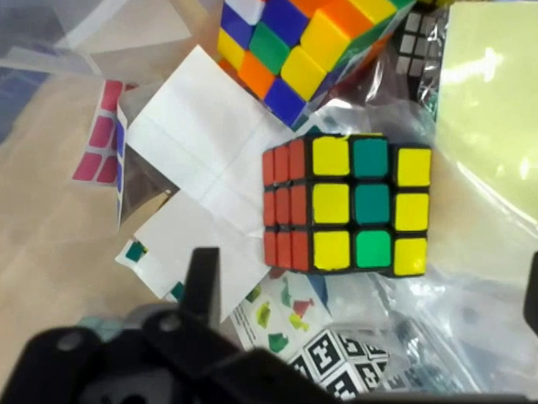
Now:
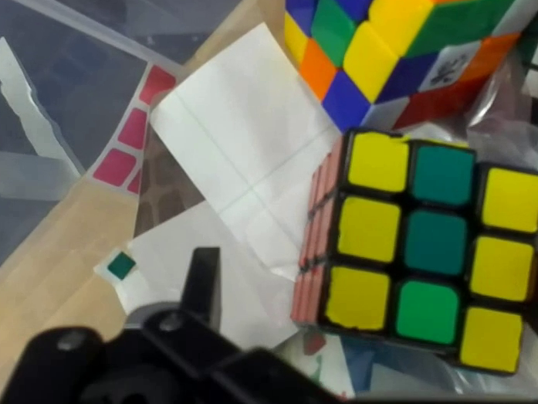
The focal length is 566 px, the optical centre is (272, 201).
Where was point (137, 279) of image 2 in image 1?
[149, 259]
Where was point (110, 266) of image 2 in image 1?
[127, 254]
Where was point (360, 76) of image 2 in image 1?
[295, 83]
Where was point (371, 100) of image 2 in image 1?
[306, 99]
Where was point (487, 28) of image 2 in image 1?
[376, 37]
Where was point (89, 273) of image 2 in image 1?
[18, 245]
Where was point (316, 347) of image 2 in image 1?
[279, 273]
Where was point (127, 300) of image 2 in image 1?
[144, 275]
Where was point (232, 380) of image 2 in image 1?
on the gripper
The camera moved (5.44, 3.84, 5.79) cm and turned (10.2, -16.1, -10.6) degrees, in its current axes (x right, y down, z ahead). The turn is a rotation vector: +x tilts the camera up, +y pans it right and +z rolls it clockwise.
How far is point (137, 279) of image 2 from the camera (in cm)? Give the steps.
Match in image 1: (149, 259)
Lens distortion: small
With the camera's turn undone = (149, 259) rotated by (-10.2, 16.1, 10.6) degrees = (290, 352)
Shift in x = 290 − 137 = 153 px
Pixels from centre = 290 − 272 = 18 px
Depth = (focal length × move right − pixels from centre × move ahead) / shift = (566 × 5.44 − 18 × 5.79) / 153 = (3079.04 − 104.22) / 153 = 2974.82 / 153 = 19.4 cm
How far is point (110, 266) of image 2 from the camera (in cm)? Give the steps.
Match in image 1: (127, 254)
Lens distortion: small
With the camera's turn undone = (127, 254) rotated by (-10.2, 16.1, 10.6) degrees = (270, 342)
Shift in x = 270 − 110 = 160 px
Pixels from centre = 270 − 272 = -2 px
Depth = (focal length × move right − pixels from centre × move ahead) / shift = (566 × 5.44 − (-2) × 5.79) / 160 = (3079.04 − (-11.58)) / 160 = 3090.62 / 160 = 19.3 cm
